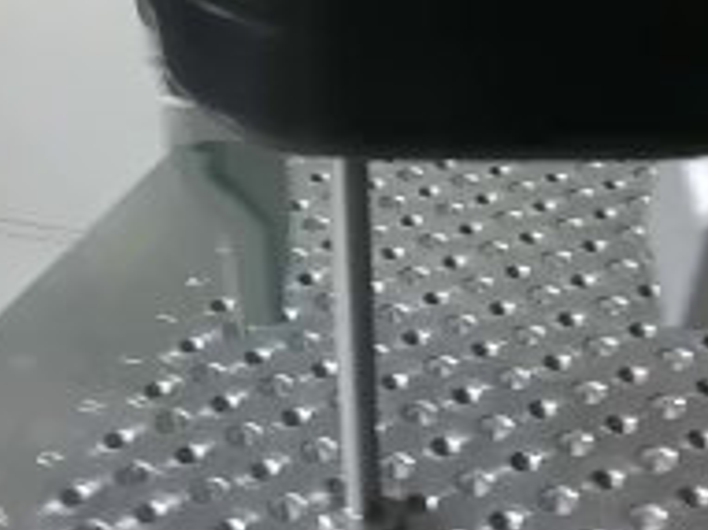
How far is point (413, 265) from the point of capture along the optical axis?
348mm

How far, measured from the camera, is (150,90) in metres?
1.414

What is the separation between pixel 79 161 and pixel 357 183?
1372 millimetres

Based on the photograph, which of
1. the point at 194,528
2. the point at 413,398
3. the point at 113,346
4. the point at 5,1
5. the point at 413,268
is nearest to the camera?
the point at 194,528

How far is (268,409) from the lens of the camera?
11.61 inches

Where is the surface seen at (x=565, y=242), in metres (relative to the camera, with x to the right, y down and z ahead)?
(0.067, -0.007, 0.352)

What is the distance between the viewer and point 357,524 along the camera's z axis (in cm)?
25.3

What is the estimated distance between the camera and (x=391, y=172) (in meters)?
0.396

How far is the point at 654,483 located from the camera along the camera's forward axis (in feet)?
0.873

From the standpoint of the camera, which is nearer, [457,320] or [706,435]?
[706,435]

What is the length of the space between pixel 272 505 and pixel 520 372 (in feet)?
0.257

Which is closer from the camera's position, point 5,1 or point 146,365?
point 146,365

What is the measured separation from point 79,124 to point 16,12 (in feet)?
0.524

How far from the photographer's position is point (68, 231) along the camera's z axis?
1603 millimetres

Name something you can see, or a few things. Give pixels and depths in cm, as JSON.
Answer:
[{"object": "post", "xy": [361, 357], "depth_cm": 22.9}]

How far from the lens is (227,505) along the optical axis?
268mm

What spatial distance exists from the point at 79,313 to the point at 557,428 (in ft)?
0.476

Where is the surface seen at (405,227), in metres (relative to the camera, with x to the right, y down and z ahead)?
(0.017, -0.012, 0.366)
